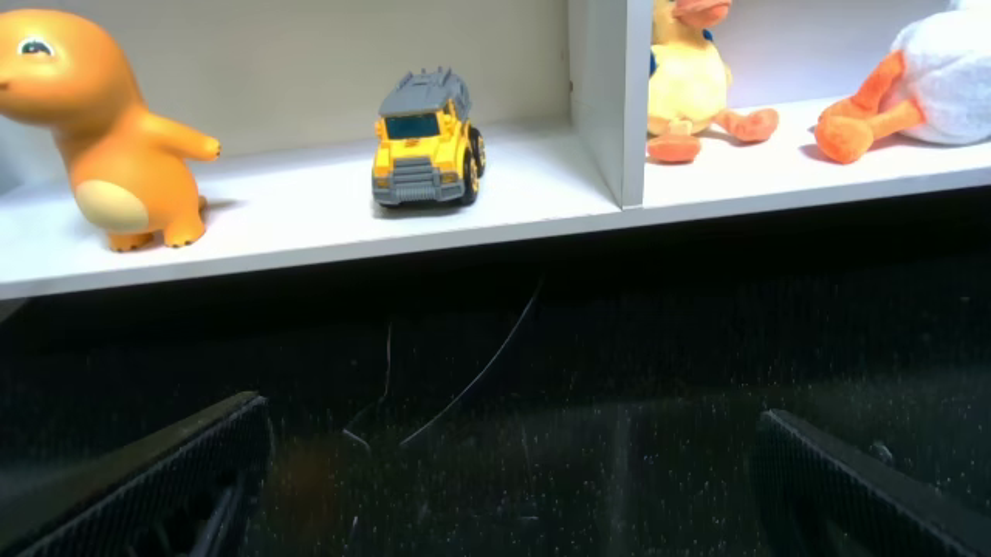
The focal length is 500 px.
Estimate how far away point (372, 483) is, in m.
0.267
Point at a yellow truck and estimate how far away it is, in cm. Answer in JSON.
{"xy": [428, 169], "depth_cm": 30.2}
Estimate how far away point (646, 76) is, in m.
0.255
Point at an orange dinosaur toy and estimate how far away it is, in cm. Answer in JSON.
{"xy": [70, 93], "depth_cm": 26.6}
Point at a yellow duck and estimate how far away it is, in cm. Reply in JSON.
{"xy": [689, 78], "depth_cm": 33.1}
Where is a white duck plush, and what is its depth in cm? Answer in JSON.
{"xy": [920, 99], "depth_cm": 29.1}
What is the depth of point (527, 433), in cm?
28.3
